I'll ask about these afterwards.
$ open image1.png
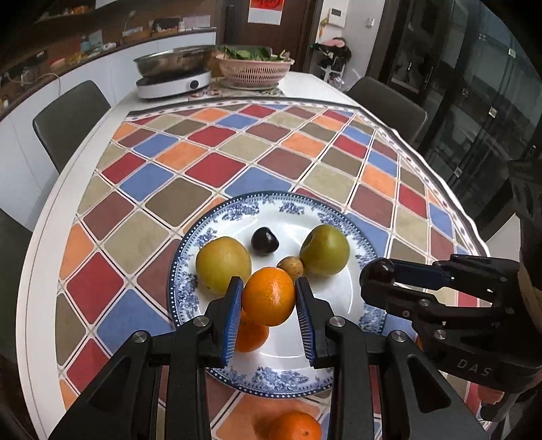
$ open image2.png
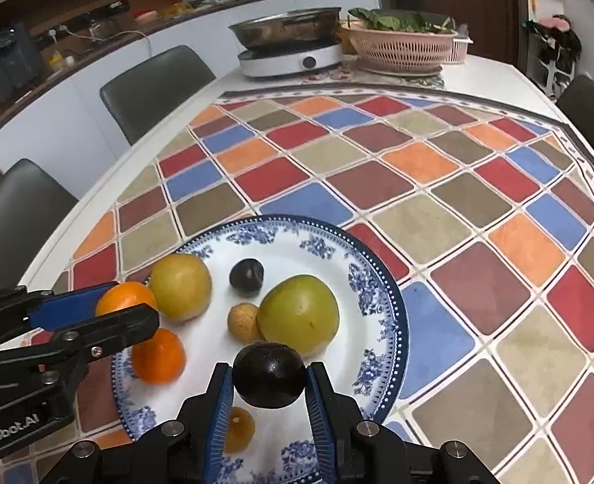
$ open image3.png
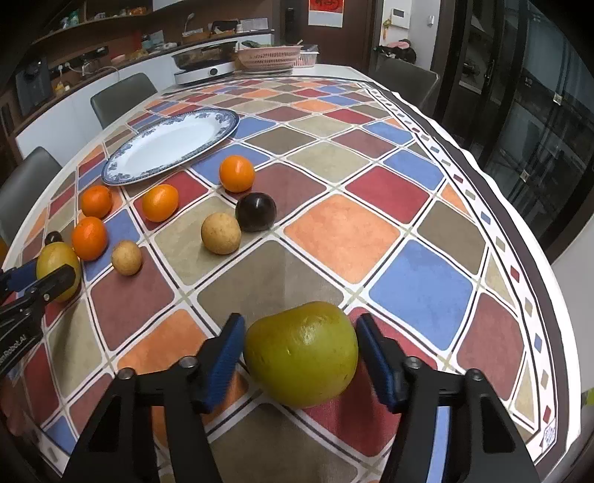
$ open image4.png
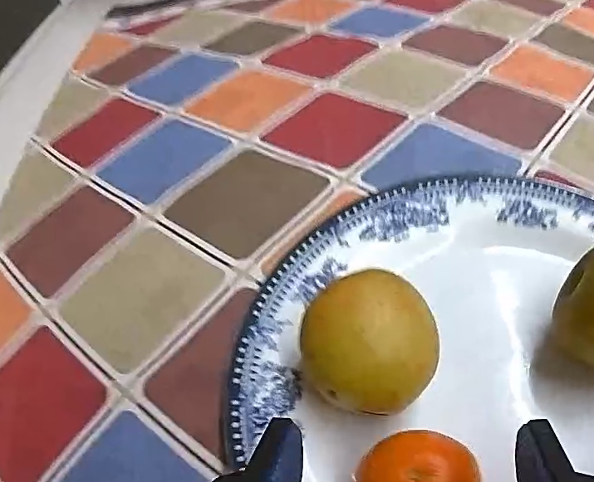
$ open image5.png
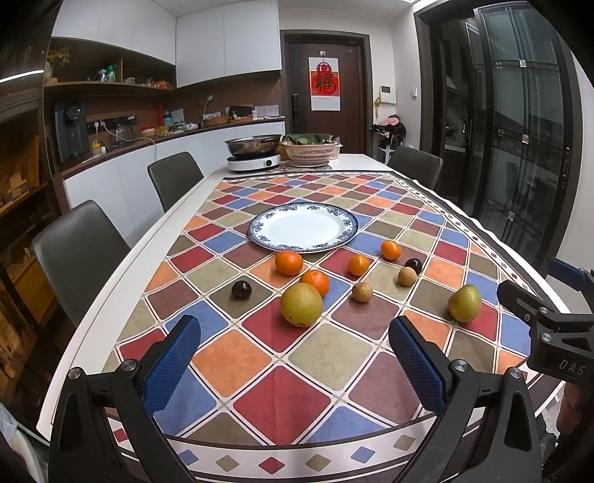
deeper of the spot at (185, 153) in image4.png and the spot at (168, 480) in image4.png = spot at (185, 153) in image4.png
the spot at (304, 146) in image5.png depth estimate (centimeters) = 86
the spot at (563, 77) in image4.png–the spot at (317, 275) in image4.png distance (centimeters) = 26
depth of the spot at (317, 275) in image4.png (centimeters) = 22
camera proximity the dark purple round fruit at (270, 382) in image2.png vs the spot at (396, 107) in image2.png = dark purple round fruit at (270, 382) in image2.png
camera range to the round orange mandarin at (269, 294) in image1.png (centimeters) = 10
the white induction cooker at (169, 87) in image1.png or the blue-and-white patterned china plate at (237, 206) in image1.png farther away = white induction cooker
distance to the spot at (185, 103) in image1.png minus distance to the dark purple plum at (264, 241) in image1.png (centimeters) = 25
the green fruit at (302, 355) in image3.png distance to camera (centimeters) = 7
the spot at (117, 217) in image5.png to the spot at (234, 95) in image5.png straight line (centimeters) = 176
